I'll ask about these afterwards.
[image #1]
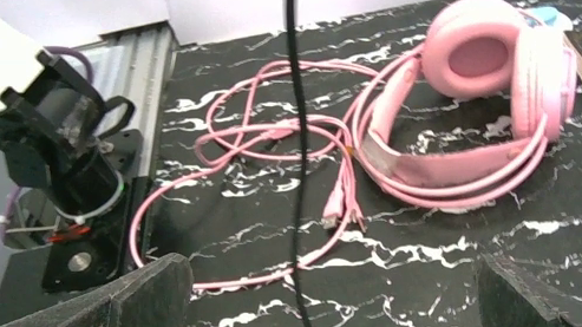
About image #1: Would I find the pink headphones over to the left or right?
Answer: right
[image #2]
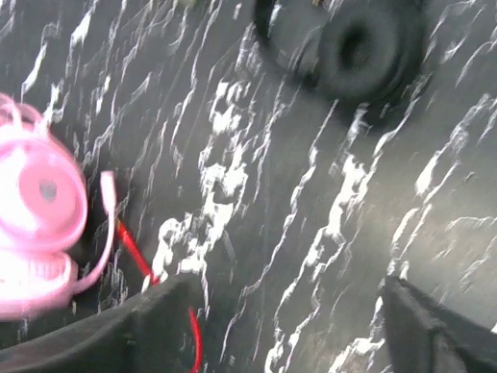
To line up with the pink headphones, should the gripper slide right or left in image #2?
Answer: left
